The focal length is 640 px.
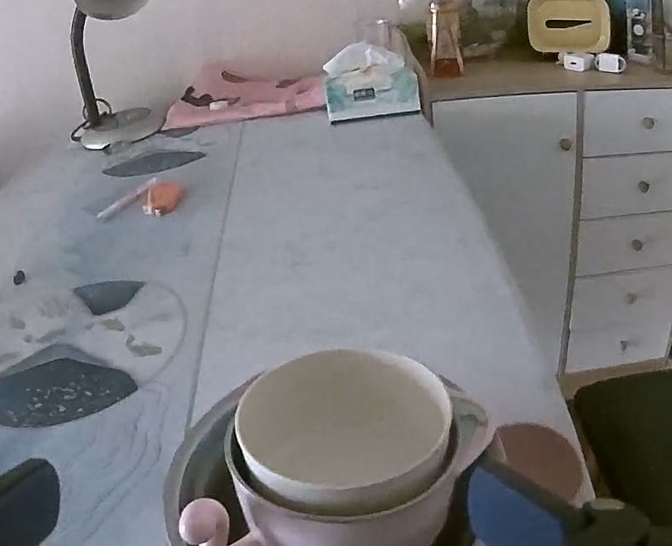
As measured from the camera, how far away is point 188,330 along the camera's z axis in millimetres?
622

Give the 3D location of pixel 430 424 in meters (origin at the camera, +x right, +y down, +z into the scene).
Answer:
(0.048, 0.075, 0.310)

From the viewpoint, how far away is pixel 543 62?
1246mm

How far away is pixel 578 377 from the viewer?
4.817 feet

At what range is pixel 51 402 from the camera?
0.548 metres

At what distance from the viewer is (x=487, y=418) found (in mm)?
340

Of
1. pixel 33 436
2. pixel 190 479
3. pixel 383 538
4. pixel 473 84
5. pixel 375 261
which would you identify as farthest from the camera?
pixel 473 84

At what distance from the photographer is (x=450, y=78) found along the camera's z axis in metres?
1.182

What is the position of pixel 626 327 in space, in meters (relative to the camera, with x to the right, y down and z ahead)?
(0.691, 0.118, 1.401)

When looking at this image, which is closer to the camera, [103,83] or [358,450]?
[358,450]

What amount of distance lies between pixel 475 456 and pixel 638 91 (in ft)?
3.443

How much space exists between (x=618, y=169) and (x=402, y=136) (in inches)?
19.61

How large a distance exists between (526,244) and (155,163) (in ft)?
2.432

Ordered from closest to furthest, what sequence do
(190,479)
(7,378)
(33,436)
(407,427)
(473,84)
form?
(407,427), (190,479), (33,436), (7,378), (473,84)

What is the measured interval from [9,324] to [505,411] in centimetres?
54.7

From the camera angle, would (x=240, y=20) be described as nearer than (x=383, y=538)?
No

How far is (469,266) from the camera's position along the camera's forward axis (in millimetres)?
665

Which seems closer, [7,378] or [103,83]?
[7,378]

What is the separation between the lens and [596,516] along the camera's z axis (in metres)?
0.085

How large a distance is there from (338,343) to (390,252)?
0.537 feet

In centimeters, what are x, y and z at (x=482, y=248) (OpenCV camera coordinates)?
(16.2, -2.8, 69.3)

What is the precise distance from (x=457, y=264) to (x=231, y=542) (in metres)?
0.425

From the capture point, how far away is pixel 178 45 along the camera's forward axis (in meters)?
1.363
